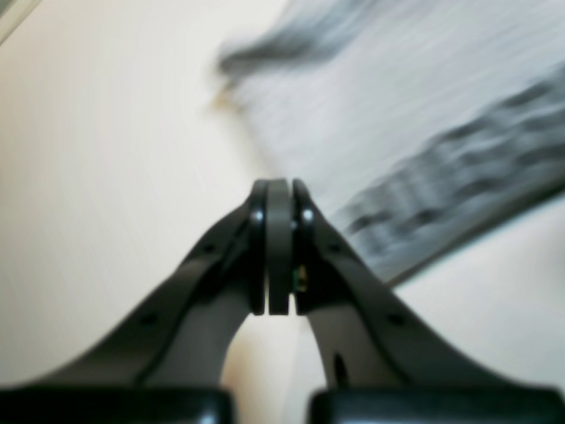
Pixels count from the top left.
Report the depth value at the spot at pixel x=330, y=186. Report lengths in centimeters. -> 21.3 centimeters
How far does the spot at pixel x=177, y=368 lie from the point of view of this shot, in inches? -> 2.3 inches
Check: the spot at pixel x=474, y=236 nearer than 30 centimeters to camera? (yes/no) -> yes
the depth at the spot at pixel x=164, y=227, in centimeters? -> 26.5 centimeters
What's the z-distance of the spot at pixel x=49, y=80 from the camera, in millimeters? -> 422 millimeters
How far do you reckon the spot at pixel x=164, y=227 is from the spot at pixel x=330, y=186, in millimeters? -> 143 millimeters
